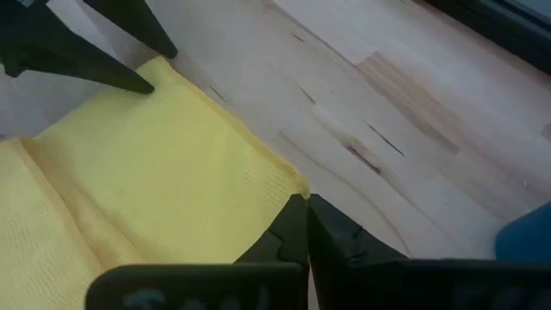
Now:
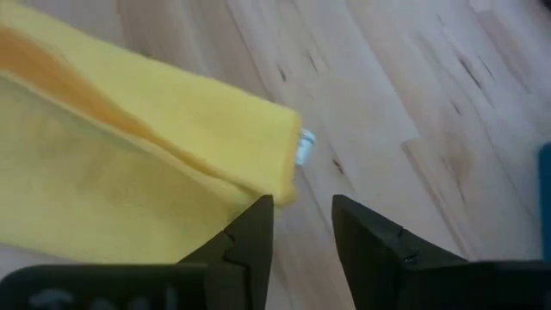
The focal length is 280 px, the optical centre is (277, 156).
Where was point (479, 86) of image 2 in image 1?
[380, 175]
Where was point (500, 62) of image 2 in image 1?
[402, 123]
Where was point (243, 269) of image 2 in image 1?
on the gripper
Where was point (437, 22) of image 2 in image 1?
[304, 104]
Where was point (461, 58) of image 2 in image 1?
[345, 144]
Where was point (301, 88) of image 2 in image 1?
hidden
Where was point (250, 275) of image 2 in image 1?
on the gripper
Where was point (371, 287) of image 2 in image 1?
on the gripper
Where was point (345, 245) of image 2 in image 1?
on the gripper
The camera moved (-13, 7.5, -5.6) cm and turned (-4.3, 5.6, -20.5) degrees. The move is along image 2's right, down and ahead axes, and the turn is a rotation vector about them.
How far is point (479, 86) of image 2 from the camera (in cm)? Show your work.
Same point in image 1: (380, 175)
Lens distortion: small
Without the rotation = (380, 175) rotated by (4.3, -5.6, 20.5) degrees = (341, 183)
Disparity in x = 341 − 479 = -138 px
Pixels from centre = 341 − 277 = 64 px
Depth = (focal length × move right − pixels from centre × move ahead) / disparity = (280 × (-13) − 64 × (-5.6)) / (-138) = (-3640 − (-358.4)) / (-138) = -3281.6 / (-138) = 23.8 cm
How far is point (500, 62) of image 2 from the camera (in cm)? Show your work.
Same point in image 1: (402, 123)
Lens distortion: small
Without the rotation = (402, 123) rotated by (4.3, -5.6, 20.5) degrees = (379, 143)
Disparity in x = 379 − 500 = -121 px
Pixels from centre = 379 − 277 = 102 px
Depth = (focal length × move right − pixels from centre × move ahead) / disparity = (280 × (-13) − 102 × (-5.6)) / (-121) = (-3640 − (-571.2)) / (-121) = -3068.8 / (-121) = 25.4 cm
